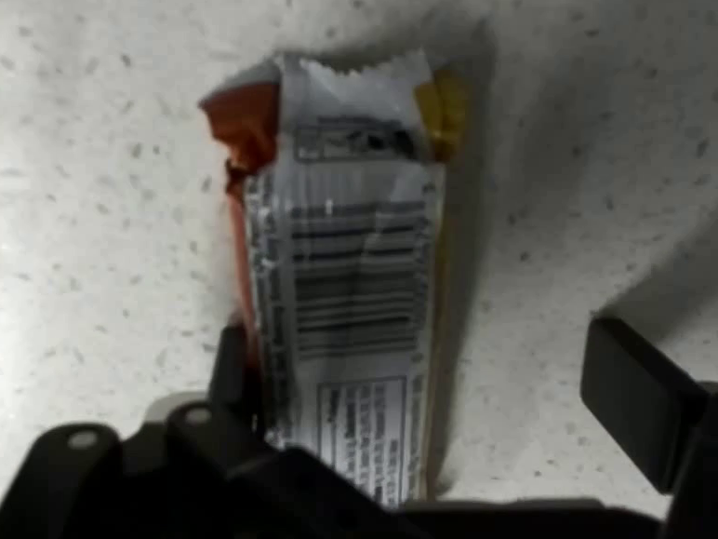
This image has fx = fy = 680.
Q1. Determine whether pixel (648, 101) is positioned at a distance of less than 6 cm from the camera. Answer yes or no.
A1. No

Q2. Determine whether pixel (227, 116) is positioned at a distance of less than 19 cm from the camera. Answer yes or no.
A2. Yes

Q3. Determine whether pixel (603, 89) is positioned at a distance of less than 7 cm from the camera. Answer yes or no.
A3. No

